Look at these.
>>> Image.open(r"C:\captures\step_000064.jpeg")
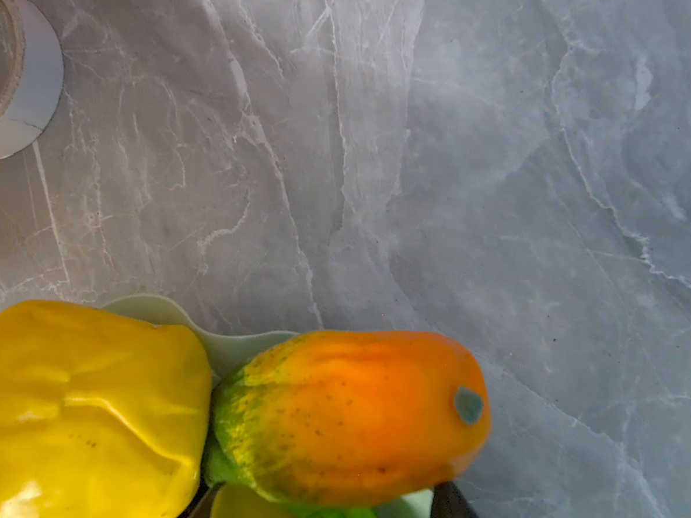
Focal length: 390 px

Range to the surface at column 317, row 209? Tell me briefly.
About 21.1 cm from the camera.
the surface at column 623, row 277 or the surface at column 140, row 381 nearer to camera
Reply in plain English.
The surface at column 140, row 381, by the look of it.
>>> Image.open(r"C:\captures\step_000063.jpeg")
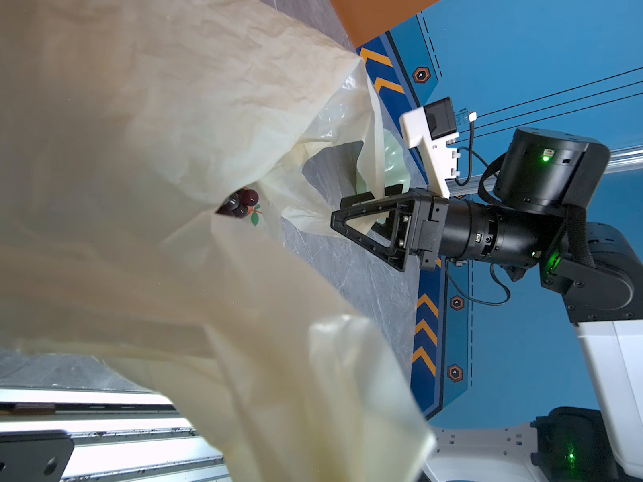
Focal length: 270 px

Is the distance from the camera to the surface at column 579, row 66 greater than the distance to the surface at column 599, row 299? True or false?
true
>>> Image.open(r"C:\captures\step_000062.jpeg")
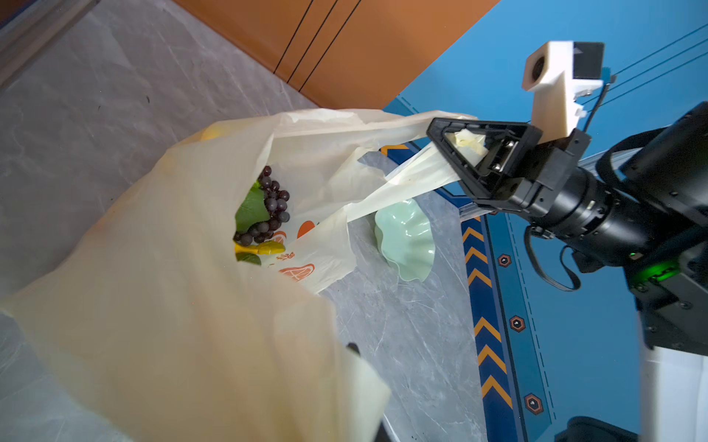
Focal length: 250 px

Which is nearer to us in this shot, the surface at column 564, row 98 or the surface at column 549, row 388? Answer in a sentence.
The surface at column 564, row 98 is nearer.
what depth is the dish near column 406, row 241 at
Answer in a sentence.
That's 72.2 cm.
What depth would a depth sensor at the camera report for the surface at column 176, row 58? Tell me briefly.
Looks like 46.6 cm.
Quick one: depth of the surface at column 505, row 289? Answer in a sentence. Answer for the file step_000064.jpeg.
The camera is 19.9 cm from the surface at column 505, row 289.
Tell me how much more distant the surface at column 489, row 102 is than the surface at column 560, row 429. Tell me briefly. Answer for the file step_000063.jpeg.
Estimated 38.5 cm.
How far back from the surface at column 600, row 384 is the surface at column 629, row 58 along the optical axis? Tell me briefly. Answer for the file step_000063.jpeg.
Something like 28.9 cm.
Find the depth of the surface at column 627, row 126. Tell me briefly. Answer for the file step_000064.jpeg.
19.7 cm or so.
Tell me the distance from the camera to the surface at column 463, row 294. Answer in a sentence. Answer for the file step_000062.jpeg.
Its depth is about 84.0 cm.
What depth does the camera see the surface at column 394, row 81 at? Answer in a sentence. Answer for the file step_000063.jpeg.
The surface at column 394, row 81 sits about 71.5 cm away.
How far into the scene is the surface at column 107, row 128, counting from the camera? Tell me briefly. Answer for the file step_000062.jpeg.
36.8 cm from the camera.
